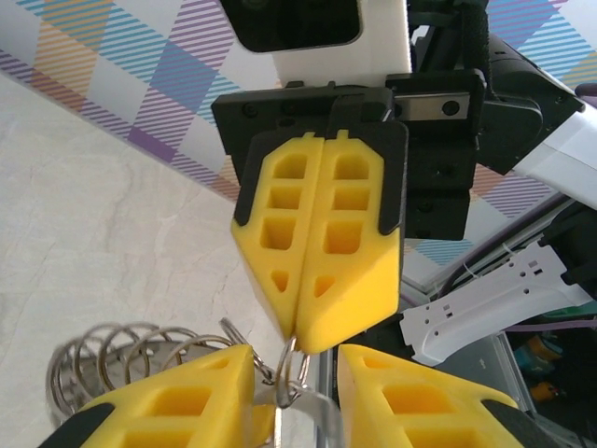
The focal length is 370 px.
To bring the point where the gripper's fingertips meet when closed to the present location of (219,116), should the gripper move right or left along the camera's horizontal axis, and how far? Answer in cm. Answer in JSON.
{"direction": "left", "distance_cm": 3.0}

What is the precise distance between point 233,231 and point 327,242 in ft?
0.093

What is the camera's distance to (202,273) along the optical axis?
1.748 feet

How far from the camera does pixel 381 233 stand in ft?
0.323

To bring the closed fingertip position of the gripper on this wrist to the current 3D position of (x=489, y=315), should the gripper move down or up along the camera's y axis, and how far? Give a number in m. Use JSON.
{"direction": "down", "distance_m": 0.068}

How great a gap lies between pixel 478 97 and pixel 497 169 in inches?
4.14

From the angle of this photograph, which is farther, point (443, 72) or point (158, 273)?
point (158, 273)

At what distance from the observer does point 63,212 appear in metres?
0.466

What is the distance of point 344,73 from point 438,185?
58mm

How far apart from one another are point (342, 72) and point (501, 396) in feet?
0.373

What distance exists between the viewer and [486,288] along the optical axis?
1.399 feet

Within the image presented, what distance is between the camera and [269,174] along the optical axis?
4.59 inches

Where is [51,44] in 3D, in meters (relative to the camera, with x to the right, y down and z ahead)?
(-0.390, -0.292, 0.585)

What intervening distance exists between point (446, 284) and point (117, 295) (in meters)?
0.670

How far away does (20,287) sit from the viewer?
38.5 cm

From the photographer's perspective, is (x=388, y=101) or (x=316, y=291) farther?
(x=388, y=101)

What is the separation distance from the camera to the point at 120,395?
2.63 inches

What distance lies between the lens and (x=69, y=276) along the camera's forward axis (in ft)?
1.384

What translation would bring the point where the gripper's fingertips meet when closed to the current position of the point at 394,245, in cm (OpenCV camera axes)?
(2.6, -3.0, 0.4)

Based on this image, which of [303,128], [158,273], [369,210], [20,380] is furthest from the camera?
[158,273]

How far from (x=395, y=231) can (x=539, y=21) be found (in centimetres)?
59.6

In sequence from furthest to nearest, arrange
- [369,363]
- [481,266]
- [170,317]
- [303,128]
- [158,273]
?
1. [481,266]
2. [158,273]
3. [170,317]
4. [303,128]
5. [369,363]

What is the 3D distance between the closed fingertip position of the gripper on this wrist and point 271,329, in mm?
465

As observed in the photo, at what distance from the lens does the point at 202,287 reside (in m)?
0.519

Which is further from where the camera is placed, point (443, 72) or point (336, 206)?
point (443, 72)

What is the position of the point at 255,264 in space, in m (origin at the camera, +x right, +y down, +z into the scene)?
(-0.011, 0.011, 0.103)

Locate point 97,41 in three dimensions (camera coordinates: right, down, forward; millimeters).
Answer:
(-312, -292, 577)
